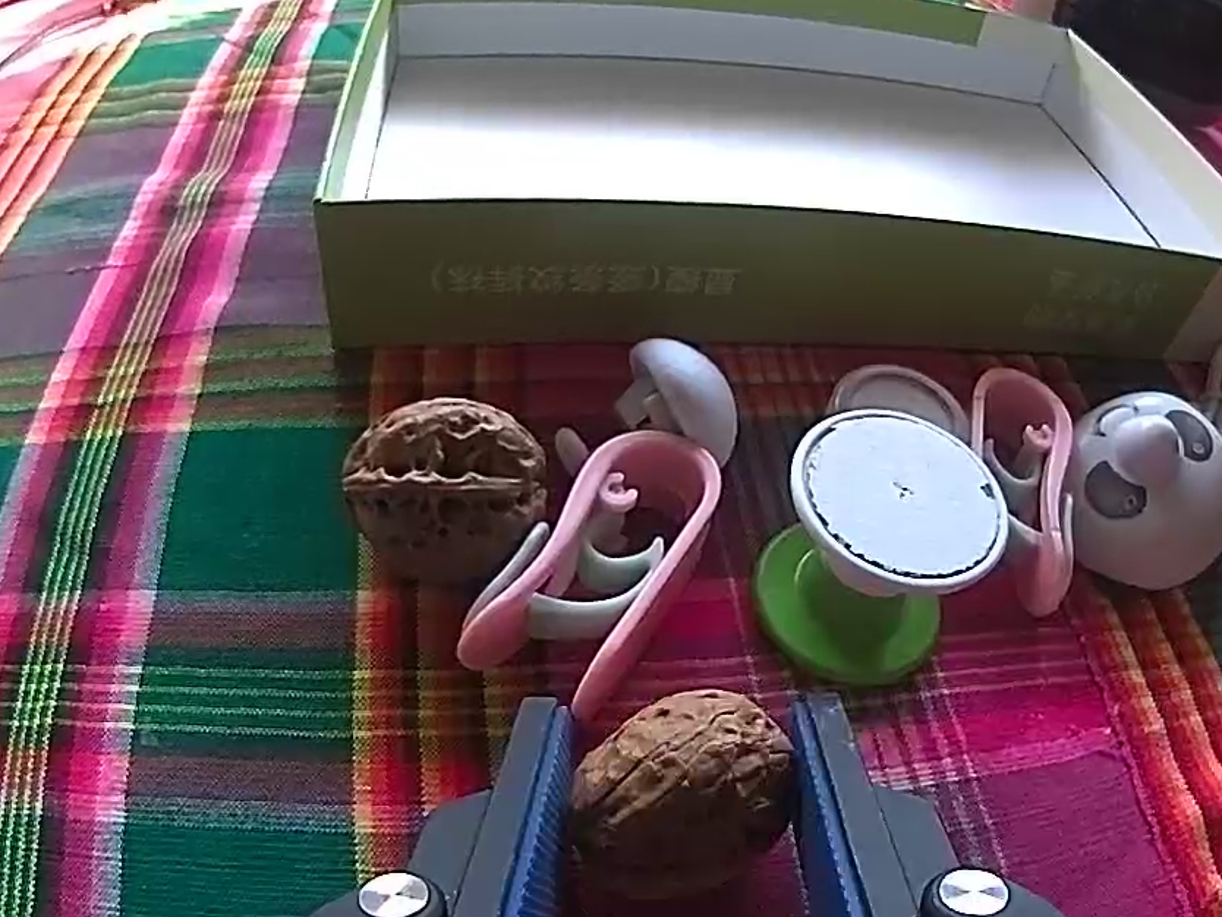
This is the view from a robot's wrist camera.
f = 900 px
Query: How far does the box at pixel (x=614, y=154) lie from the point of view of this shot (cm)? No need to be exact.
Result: 23
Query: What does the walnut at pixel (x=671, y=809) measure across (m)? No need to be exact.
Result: 0.03
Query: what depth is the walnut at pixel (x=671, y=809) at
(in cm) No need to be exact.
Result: 10
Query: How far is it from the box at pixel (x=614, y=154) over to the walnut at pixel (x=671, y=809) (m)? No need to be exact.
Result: 0.19
